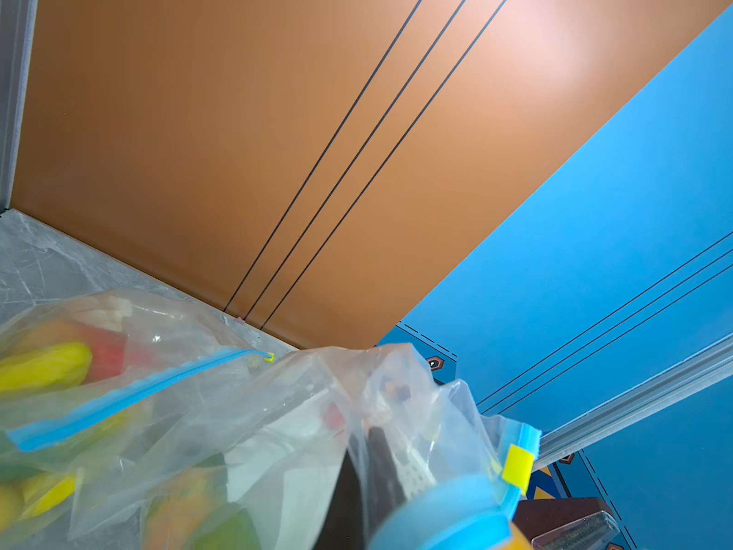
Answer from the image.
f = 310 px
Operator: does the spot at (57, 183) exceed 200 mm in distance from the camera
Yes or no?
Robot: Yes.
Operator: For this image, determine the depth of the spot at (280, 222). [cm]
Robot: It's about 48 cm away.
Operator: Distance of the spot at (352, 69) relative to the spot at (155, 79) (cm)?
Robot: Estimated: 24 cm.
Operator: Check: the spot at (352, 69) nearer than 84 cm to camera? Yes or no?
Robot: Yes.
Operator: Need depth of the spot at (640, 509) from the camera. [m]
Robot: It's about 0.65 m away.
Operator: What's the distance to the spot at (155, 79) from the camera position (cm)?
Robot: It's about 37 cm away.
